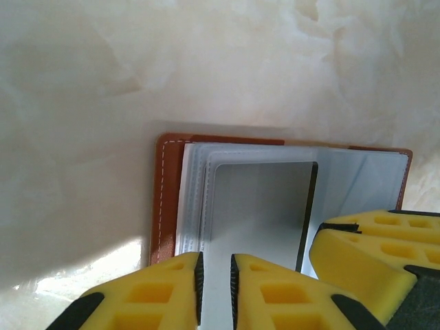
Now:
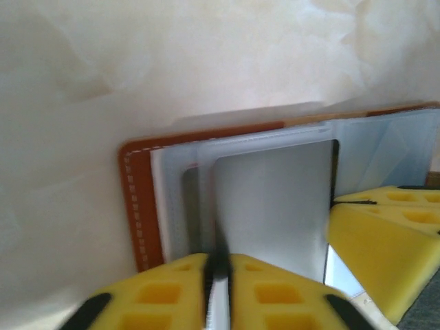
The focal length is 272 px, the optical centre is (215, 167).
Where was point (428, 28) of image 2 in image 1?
[393, 54]
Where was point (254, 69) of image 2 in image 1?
[252, 79]
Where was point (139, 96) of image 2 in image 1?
[161, 94]
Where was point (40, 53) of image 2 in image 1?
[91, 57]
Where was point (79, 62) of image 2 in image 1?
[118, 64]
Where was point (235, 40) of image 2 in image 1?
[237, 54]
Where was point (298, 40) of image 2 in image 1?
[287, 57]
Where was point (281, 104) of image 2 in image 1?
[273, 108]
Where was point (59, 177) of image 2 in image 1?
[94, 156]
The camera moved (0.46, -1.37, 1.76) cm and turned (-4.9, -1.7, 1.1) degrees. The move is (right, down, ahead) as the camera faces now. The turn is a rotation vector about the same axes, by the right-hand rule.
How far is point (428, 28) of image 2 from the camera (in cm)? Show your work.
In image 1: (393, 54)
Lens distortion: small
With the camera's turn undone = (393, 54) rotated by (4.9, 1.7, -1.1) degrees = (410, 19)
Shift in x = 410 − 428 = -18 px
Pixels from centre = 410 − 215 = 195 px
Depth = (focal length × move right − pixels from centre × move ahead) / shift = (272 × 0.46 − 195 × 1.76) / (-18) = (125.12 − 343.2) / (-18) = -218.08 / (-18) = 12.1 cm
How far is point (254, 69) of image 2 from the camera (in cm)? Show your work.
In image 1: (252, 79)
Lens distortion: small
With the camera's turn undone = (252, 79) rotated by (4.9, 1.7, -1.1) degrees = (260, 51)
Shift in y = 51 − 69 = -18 px
Pixels from centre = 51 − 167 = -116 px
Depth = (focal length × move down − pixels from centre × move ahead) / shift = (272 × (-1.37) − (-116) × 1.76) / (-18) = (-372.64 − (-204.16)) / (-18) = -168.48 / (-18) = 9.4 cm
